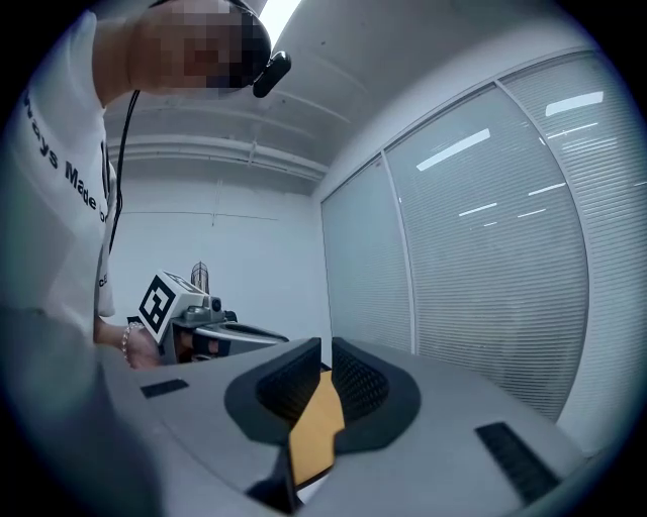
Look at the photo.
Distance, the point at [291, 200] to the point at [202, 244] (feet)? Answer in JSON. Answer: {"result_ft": 4.4}
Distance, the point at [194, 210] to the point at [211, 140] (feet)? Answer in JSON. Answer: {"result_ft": 2.7}
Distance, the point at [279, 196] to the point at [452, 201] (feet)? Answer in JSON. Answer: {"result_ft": 6.8}
